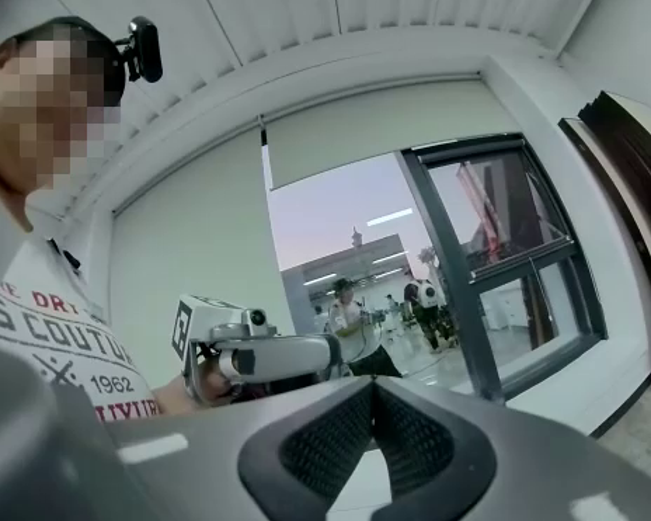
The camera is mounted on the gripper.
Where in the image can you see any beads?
This photo doesn't show any beads.

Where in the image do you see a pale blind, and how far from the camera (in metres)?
(355, 138), 1.200 meters

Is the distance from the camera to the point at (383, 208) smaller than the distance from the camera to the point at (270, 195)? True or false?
true

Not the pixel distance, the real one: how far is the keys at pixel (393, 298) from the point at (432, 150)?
I can't spot any keys.

